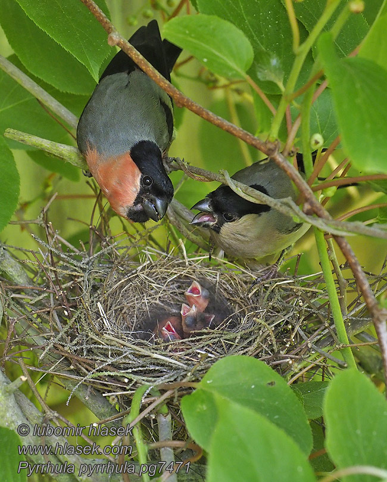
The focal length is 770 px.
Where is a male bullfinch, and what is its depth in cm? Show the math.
Pixel: (132, 129)
Endpoints: (127, 217), (141, 27)
Size in the image = √((141 - 127)² + (217 - 27)²) = 191 px
Physical size ≈ 14.1 cm
Depth = focal length × physical size / size in the image = 770 × 14.1 / 191 = 56.8 cm
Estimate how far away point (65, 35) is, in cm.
44.8
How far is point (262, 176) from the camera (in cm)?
59.9
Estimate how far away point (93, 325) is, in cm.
51.5
